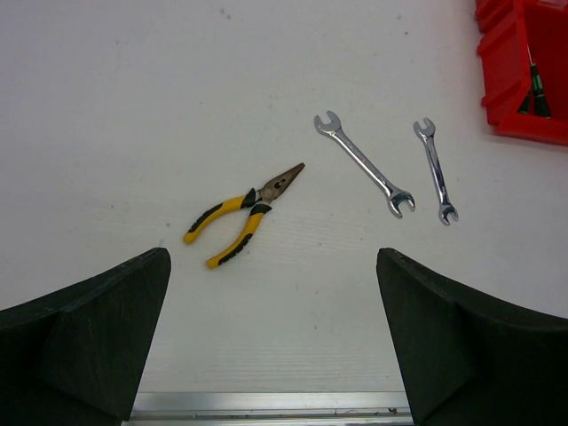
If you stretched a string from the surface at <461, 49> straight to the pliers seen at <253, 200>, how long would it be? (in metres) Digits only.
0.409

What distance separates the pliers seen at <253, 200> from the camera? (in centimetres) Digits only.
39.1

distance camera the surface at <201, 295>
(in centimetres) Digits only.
36.7

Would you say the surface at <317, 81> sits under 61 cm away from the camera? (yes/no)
yes

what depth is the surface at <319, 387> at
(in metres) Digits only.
0.373

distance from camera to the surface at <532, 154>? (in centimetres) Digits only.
50.8

